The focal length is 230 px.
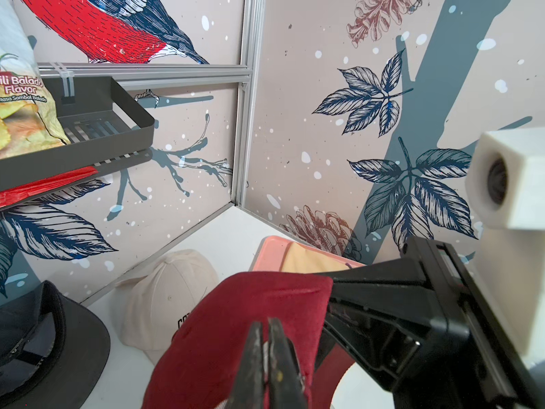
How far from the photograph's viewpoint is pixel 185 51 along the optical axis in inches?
19.87

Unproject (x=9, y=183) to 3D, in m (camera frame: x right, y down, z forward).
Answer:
(-0.260, -0.019, 0.213)

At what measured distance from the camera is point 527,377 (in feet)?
0.319

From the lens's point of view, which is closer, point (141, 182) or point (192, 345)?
point (192, 345)

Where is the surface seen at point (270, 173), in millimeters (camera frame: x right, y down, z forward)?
(-10, -99, 786)

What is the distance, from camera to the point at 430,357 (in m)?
0.121

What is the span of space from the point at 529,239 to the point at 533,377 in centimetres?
5.2

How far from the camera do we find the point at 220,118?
699 mm

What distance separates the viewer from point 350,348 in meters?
0.148

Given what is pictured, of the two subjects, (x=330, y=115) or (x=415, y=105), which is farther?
(x=330, y=115)

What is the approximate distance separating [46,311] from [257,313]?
1.581ft

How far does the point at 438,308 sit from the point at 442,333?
0.40 inches

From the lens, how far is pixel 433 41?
0.461 metres

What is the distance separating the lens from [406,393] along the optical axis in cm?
13.4

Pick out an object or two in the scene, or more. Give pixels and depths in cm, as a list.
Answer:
- black cap [16,347]: 34.3 cm

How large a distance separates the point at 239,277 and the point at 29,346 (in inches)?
20.34

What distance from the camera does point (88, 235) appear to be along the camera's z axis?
0.480m
